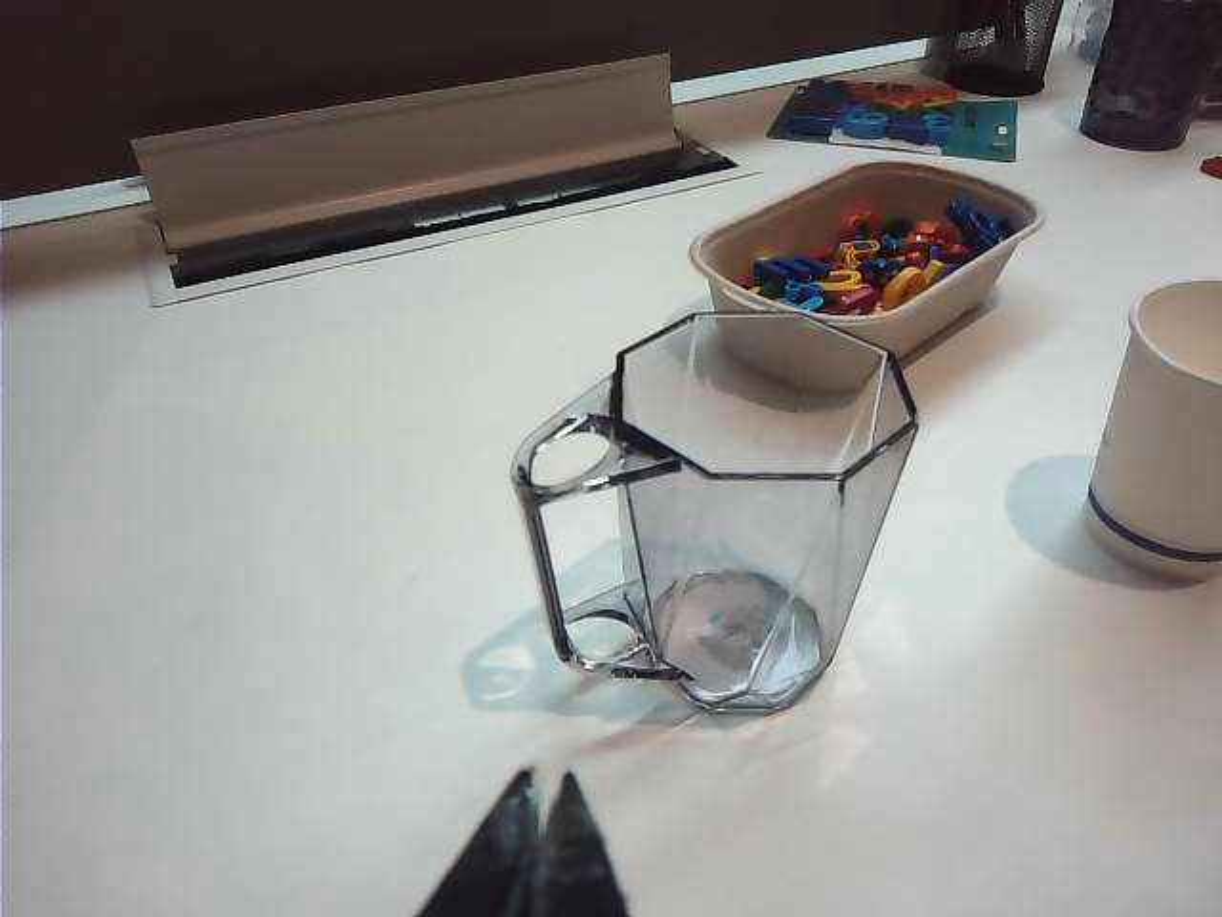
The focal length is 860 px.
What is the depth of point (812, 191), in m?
0.465
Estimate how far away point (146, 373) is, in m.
0.422
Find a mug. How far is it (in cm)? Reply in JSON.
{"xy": [753, 434], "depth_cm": 27.0}
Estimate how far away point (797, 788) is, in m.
0.250
